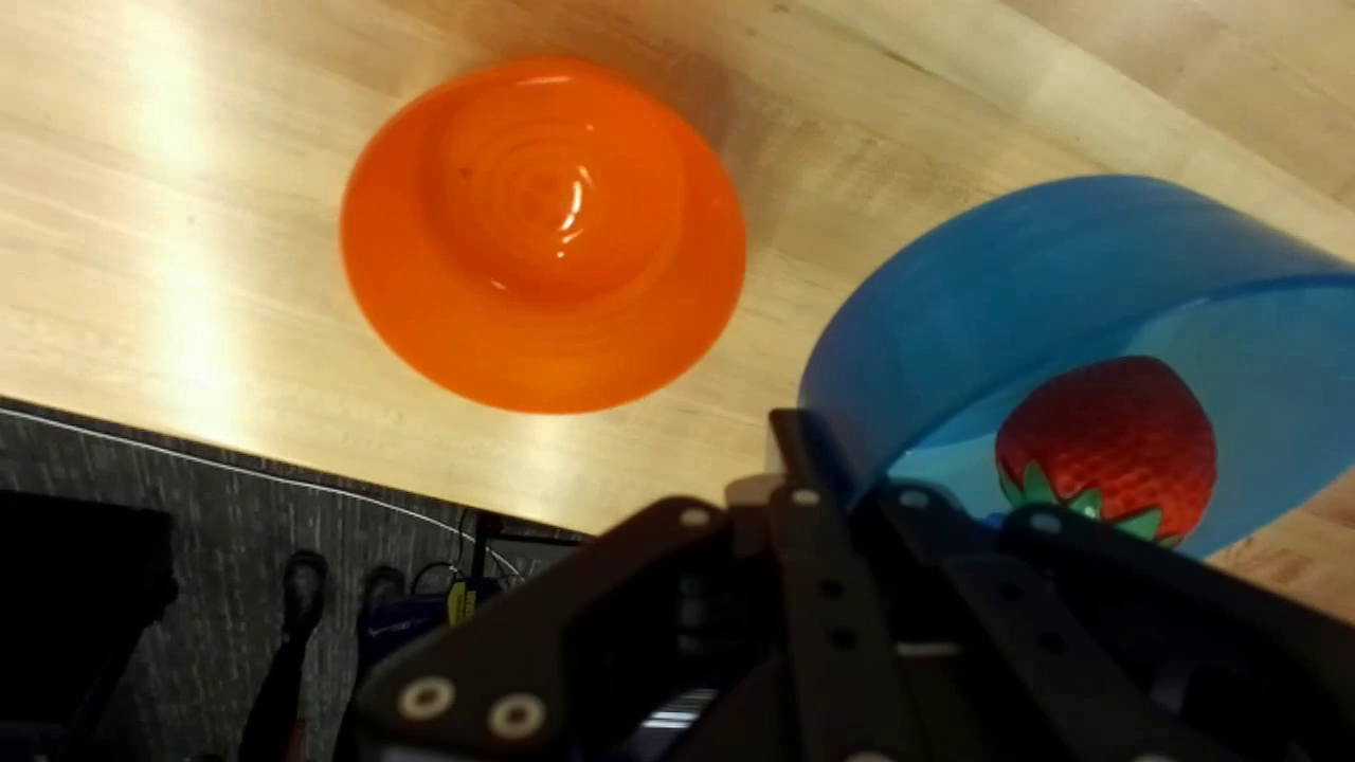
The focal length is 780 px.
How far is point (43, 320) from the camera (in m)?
0.290
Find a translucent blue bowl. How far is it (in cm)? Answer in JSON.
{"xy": [1006, 295], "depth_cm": 12.6}
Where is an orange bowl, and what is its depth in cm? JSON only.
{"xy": [545, 348], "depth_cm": 29.1}
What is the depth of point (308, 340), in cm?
30.5
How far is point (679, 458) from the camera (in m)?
0.364
